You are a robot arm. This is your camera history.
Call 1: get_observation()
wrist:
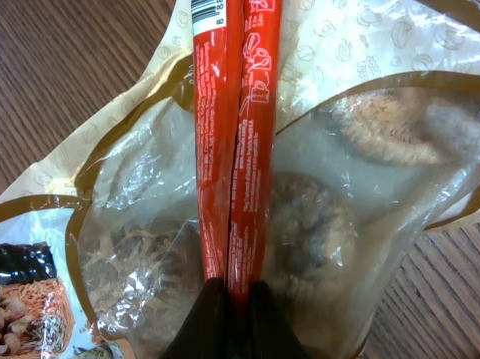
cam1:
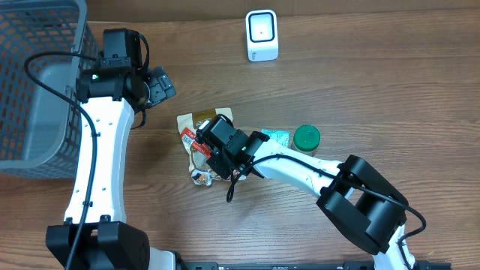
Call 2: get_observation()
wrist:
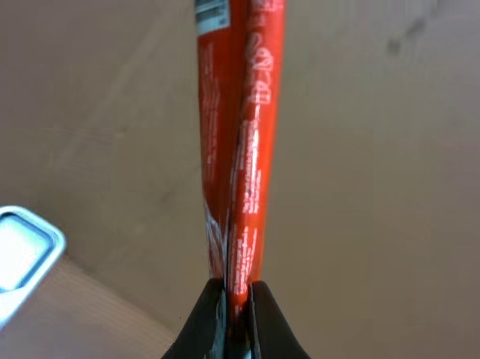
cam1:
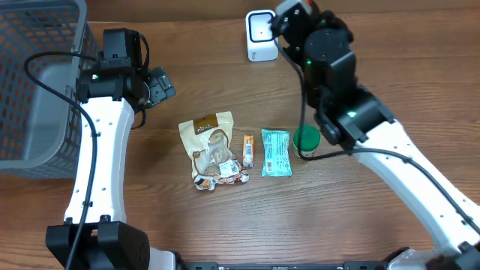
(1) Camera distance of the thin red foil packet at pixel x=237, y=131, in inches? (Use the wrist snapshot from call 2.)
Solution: 3.5 inches
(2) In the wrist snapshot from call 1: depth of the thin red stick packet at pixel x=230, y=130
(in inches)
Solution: 3.6 inches
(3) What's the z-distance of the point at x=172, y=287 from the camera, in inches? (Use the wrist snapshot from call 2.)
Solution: 20.3 inches
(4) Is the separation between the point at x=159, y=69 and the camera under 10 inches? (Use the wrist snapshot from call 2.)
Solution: no
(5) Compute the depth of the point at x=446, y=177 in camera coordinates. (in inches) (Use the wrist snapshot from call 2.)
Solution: 15.3 inches
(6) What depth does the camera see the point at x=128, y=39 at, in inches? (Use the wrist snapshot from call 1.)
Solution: 5.4 inches
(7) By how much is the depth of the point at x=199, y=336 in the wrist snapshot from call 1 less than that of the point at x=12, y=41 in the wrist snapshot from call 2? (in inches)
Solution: 12.2 inches
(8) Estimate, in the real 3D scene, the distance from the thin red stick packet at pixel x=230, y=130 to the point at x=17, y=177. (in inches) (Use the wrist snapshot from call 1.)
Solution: 4.2 inches
